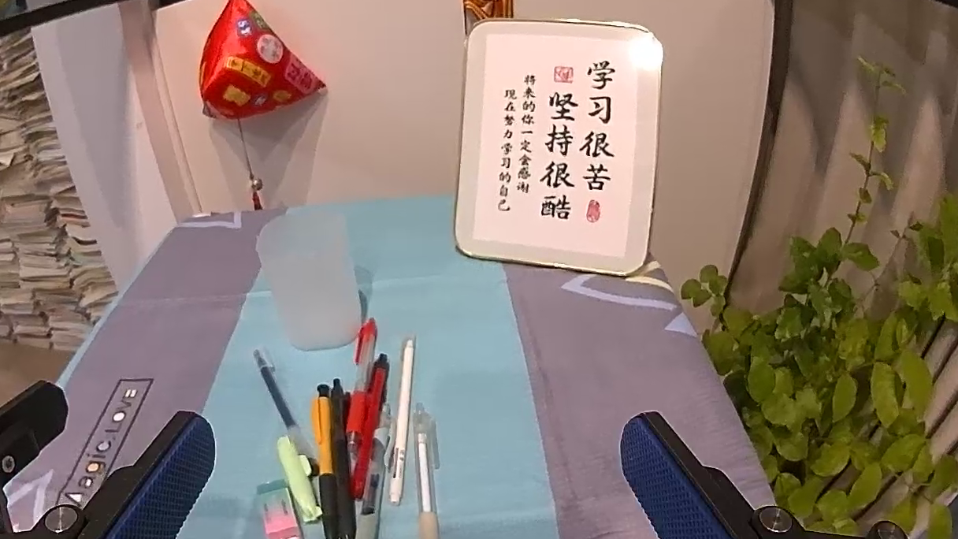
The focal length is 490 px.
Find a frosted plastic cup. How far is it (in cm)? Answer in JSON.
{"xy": [309, 280], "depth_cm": 35.4}
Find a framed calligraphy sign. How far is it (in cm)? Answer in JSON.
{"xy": [557, 146], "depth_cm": 43.4}
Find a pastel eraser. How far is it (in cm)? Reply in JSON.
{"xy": [281, 516], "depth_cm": 25.6}
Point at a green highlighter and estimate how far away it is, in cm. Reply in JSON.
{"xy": [298, 477], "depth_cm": 28.1}
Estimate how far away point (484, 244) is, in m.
0.475
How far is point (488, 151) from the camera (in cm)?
45.8
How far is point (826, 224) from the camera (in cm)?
60.4
